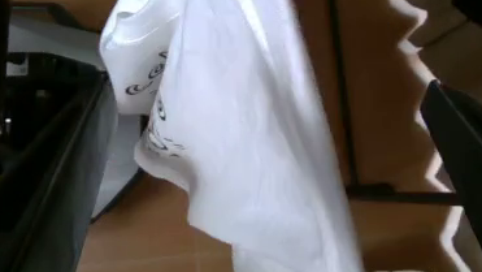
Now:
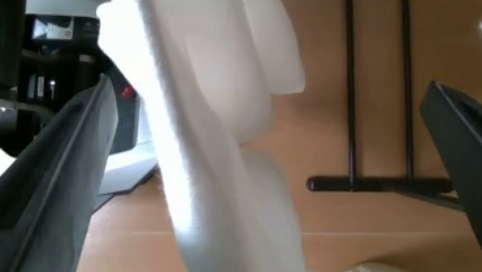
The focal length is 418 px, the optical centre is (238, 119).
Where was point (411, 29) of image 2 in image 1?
[342, 52]
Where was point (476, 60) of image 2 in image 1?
[400, 76]
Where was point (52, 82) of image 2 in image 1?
[8, 120]
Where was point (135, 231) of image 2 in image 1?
[98, 262]
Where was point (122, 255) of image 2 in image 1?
out of view
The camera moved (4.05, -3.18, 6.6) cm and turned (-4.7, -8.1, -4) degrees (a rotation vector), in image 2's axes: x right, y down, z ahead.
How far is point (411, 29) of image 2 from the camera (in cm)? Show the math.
Match in image 1: (342, 52)
Lens distortion: small
With the camera's turn undone = (342, 52) rotated by (4.7, 8.1, 4) degrees = (416, 22)
Disparity in y = 22 − 29 = -7 px, too small to triangulate
Estimated depth ≈ 112.5 cm
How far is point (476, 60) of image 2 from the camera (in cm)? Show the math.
Match in image 1: (400, 76)
Lens distortion: small
With the camera's turn undone = (400, 76) rotated by (4.7, 8.1, 4) degrees = (479, 51)
Disparity in y = 51 − 60 = -9 px, too small to triangulate
Estimated depth ≈ 110.7 cm
